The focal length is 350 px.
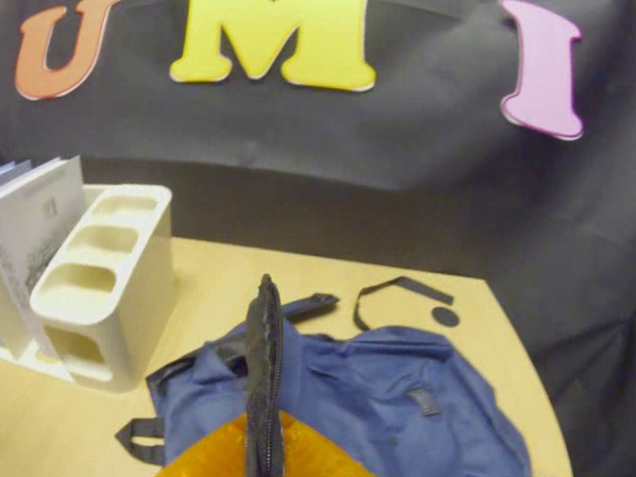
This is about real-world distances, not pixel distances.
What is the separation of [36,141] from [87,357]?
2.188 feet

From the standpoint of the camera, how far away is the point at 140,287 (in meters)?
0.374

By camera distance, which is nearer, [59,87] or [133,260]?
[133,260]

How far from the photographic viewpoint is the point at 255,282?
623 millimetres

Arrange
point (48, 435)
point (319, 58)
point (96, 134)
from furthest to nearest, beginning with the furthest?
point (96, 134)
point (319, 58)
point (48, 435)

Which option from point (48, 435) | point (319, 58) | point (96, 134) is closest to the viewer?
point (48, 435)

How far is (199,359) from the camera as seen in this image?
0.373 meters

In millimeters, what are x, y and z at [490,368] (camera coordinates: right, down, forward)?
(287, 217, 480)

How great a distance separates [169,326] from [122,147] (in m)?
0.438

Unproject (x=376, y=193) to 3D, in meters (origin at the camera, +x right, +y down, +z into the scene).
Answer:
(0.109, -0.095, 0.636)

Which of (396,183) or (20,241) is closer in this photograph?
(20,241)

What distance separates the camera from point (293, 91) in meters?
0.566

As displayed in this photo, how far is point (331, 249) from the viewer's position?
722mm

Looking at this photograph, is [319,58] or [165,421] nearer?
[165,421]

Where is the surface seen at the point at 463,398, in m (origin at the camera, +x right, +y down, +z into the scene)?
(0.191, 0.212, 0.366)

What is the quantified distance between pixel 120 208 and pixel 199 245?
0.277 m

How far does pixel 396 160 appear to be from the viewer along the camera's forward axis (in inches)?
23.57

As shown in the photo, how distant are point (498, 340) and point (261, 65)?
67.9 cm

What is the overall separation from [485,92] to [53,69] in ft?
2.858

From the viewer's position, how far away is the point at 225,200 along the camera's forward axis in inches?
26.53

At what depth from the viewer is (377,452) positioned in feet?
0.939

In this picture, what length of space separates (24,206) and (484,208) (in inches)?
28.38

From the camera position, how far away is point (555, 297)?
669 millimetres
